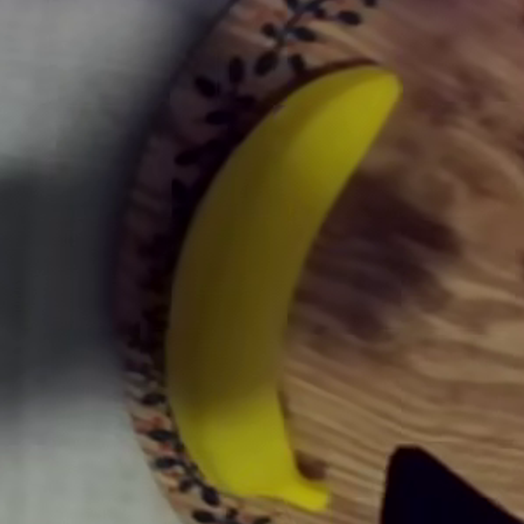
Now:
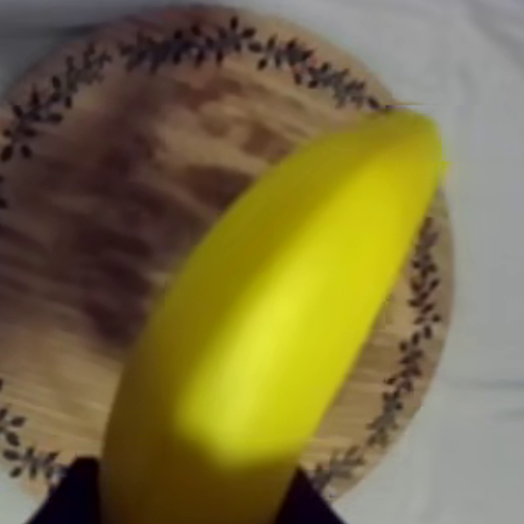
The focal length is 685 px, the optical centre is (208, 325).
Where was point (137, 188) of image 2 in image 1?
[454, 149]
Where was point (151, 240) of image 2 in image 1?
[463, 232]
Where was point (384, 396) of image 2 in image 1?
out of view
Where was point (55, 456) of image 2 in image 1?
[266, 522]
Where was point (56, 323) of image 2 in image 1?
[305, 337]
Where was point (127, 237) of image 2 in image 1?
[428, 221]
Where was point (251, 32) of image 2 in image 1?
out of view
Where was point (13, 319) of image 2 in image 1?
hidden
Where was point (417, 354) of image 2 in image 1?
out of view
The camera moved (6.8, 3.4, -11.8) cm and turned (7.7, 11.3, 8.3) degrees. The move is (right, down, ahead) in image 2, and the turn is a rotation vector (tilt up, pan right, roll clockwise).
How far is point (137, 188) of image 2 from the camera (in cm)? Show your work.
In image 1: (454, 149)
Lens distortion: too large to triangulate
Estimated depth ≈ 34.6 cm
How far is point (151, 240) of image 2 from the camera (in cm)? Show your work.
In image 1: (463, 232)
Lens distortion: too large to triangulate
Estimated depth ≈ 35.3 cm
